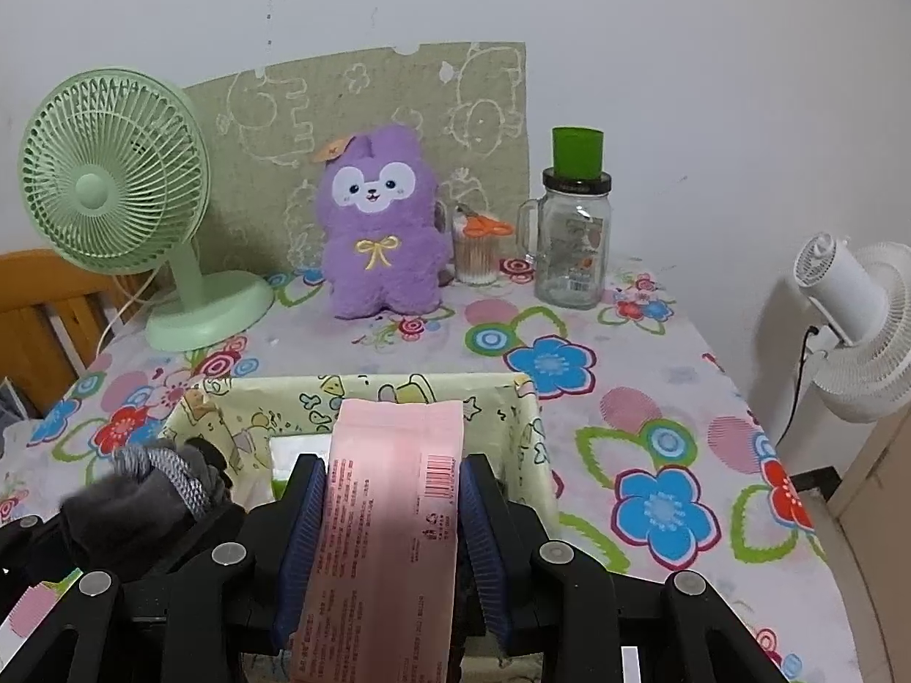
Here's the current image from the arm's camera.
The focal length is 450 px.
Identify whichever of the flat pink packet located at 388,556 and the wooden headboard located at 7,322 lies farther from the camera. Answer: The wooden headboard.
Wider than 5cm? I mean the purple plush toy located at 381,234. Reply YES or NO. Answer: YES.
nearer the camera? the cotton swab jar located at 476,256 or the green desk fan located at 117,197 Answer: The green desk fan.
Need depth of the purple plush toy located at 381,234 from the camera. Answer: 45.2cm.
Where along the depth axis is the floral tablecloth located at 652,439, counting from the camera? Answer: 29.6cm.
